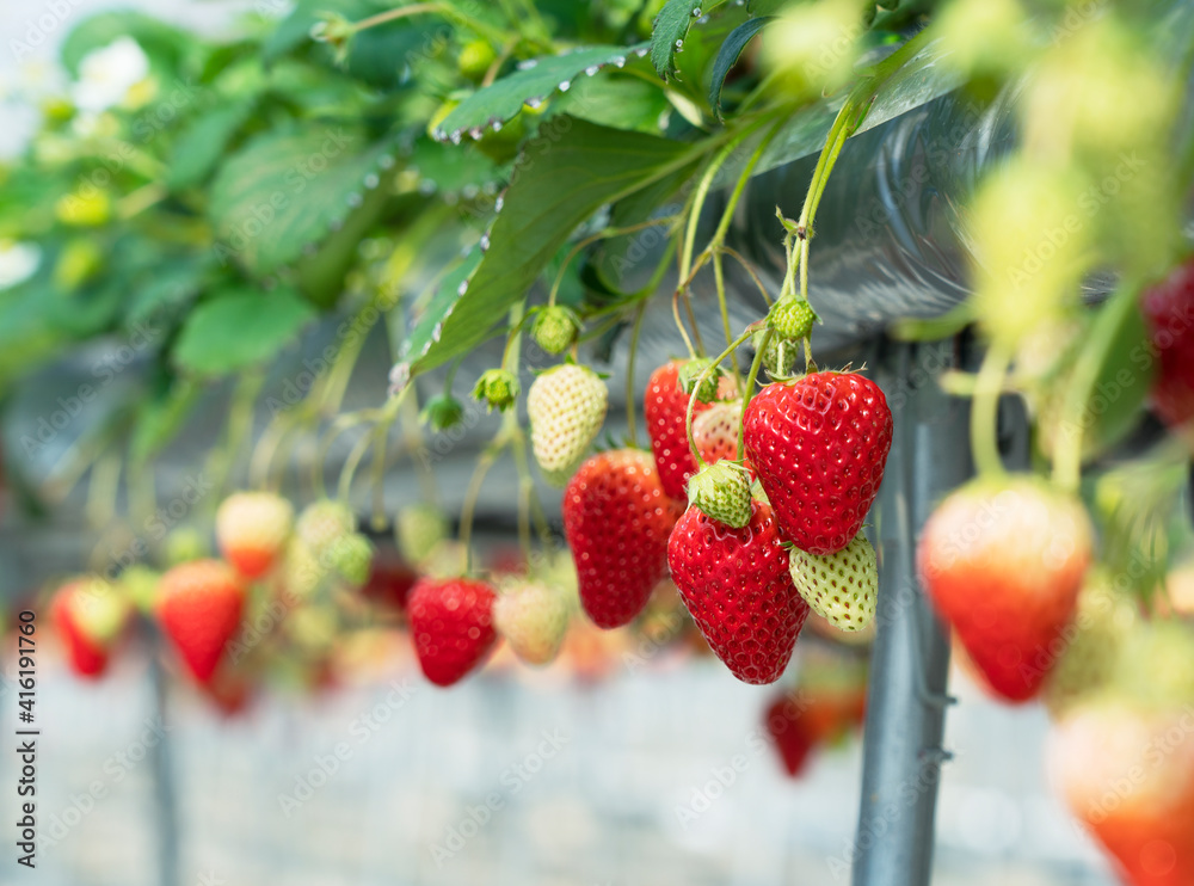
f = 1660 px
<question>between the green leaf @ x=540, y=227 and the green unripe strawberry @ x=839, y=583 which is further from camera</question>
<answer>The green leaf.</answer>
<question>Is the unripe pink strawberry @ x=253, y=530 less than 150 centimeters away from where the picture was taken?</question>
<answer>Yes.</answer>
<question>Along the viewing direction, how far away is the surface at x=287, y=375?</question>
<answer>About 76 centimeters.</answer>
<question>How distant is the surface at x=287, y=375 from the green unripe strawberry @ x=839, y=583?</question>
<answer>About 47 centimeters.</answer>
